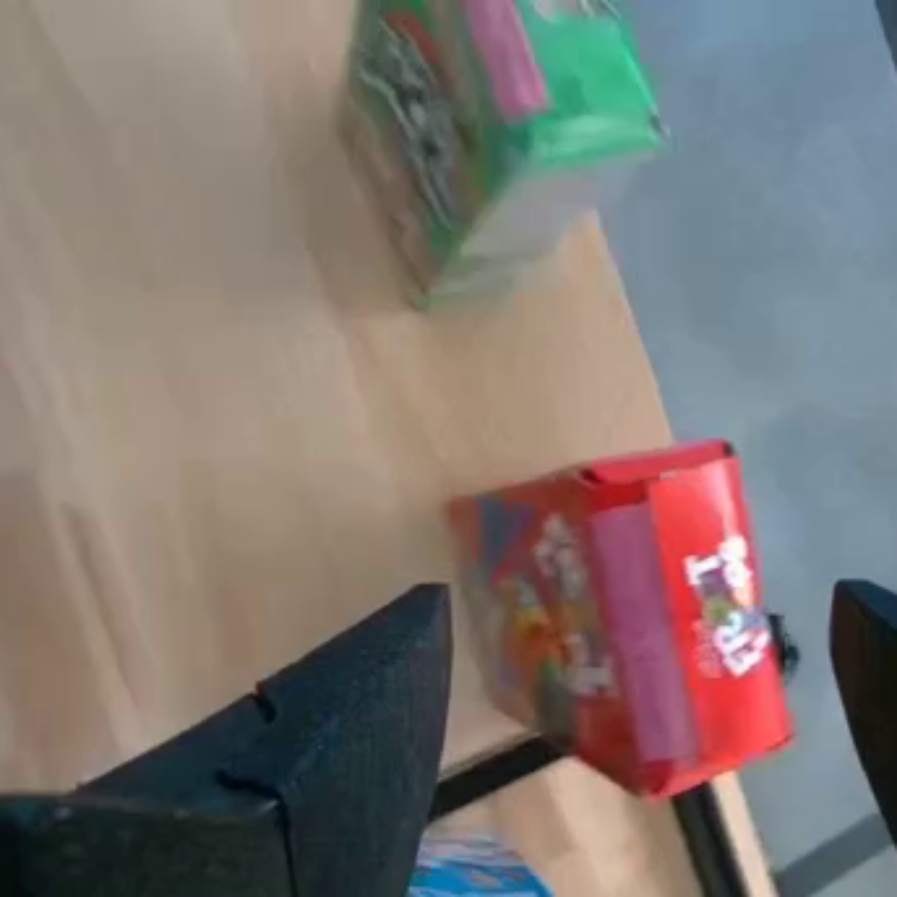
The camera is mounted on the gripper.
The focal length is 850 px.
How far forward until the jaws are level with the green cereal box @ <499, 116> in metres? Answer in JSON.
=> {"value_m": 0.103}
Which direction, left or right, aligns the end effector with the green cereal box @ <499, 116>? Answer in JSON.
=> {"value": "left"}
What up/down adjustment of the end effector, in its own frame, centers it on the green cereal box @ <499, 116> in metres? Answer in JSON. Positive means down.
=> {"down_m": -0.063}
